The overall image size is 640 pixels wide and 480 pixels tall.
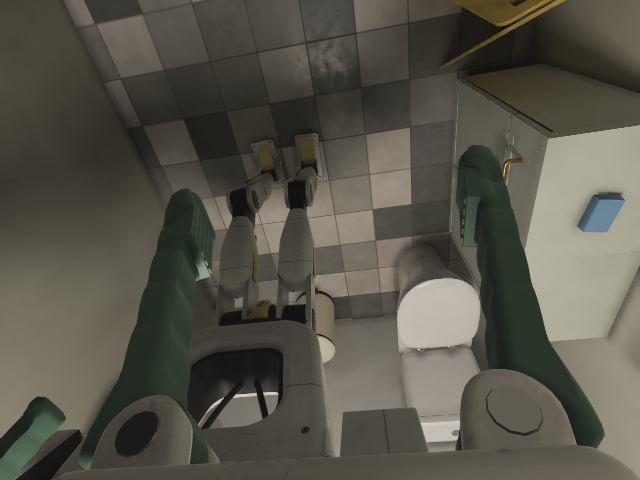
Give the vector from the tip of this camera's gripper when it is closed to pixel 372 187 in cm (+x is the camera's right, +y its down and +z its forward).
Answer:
(25.9, -24.0, 154.5)

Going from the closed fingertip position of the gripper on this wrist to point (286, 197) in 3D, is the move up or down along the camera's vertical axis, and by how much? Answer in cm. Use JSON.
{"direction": "up", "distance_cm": 11.8}

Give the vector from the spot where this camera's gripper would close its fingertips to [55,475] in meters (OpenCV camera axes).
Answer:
(-0.386, 0.363, 0.322)

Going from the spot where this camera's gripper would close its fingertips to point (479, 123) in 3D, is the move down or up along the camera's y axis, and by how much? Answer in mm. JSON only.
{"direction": "up", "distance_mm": 375}

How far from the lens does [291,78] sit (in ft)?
4.727

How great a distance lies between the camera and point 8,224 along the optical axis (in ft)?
3.264

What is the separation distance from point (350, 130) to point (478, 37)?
1.977 feet

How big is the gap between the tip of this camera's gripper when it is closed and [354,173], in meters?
1.543

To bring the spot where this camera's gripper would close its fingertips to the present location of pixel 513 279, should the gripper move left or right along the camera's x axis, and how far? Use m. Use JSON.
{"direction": "right", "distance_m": 0.050}

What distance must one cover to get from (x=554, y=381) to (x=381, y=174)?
5.464ft

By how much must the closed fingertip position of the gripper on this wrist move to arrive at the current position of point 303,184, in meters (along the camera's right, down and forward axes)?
(-0.058, -0.161, 0.963)

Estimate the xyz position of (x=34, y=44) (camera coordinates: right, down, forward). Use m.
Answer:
(-0.958, -0.656, 1.155)

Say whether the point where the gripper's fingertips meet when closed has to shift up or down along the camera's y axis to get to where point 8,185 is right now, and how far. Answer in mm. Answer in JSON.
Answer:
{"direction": "up", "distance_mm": 137}

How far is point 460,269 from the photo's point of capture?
200.9 centimetres

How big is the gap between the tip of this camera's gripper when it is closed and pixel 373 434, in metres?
0.410

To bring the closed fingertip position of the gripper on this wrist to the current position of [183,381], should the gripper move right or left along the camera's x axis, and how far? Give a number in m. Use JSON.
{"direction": "left", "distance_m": 0.045}

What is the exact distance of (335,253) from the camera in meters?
1.964

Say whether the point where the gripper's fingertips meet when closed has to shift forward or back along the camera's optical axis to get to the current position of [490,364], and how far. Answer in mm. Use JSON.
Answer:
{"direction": "back", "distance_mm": 85}

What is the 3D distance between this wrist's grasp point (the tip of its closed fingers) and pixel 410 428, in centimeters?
41.8

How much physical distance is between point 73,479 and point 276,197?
5.695 feet
